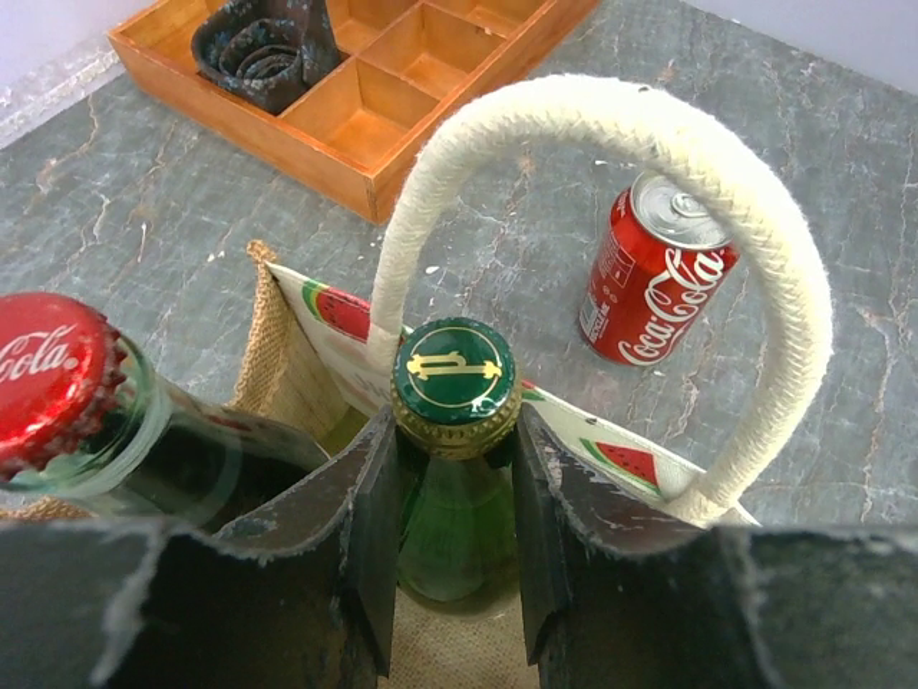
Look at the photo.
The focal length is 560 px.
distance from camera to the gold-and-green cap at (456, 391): 10.8 centimetres
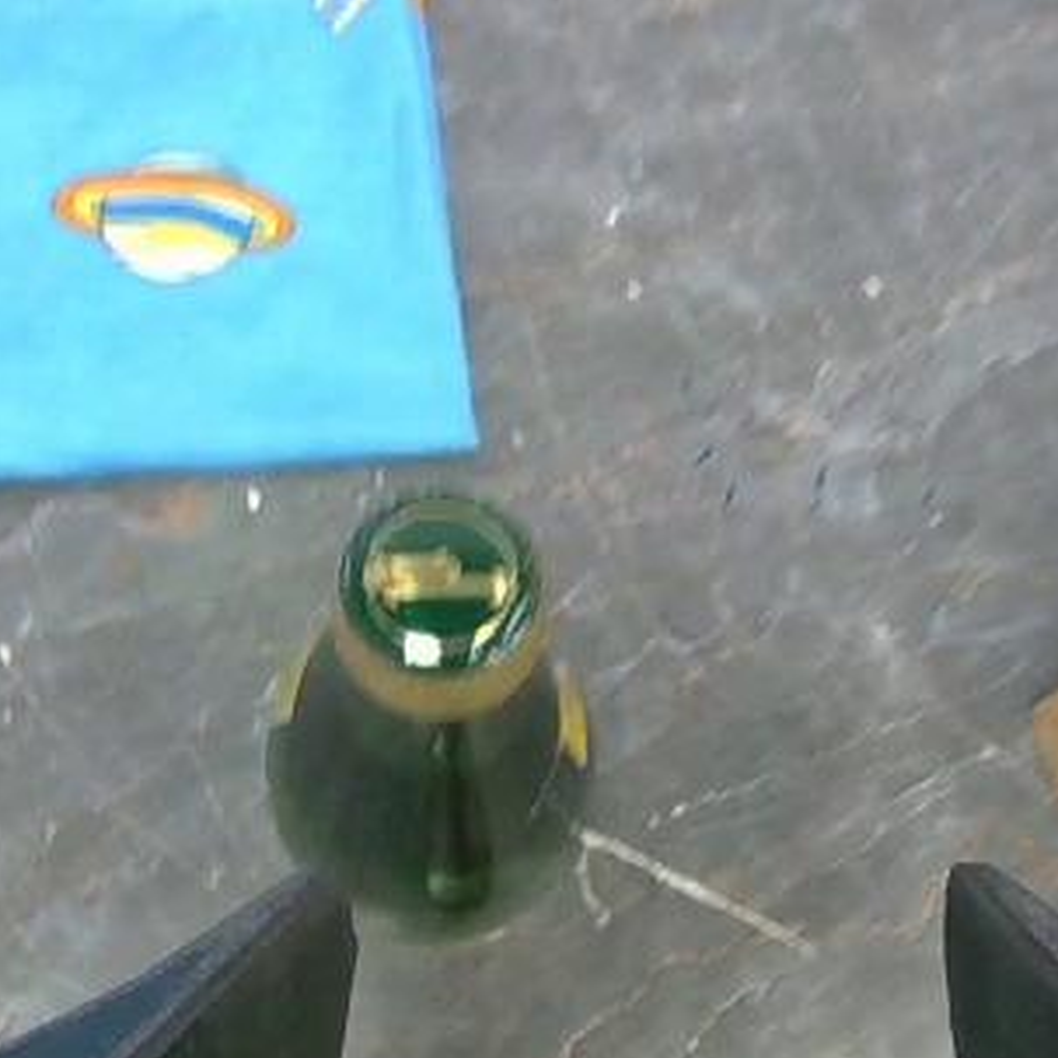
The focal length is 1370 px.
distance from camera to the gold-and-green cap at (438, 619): 16.7 centimetres
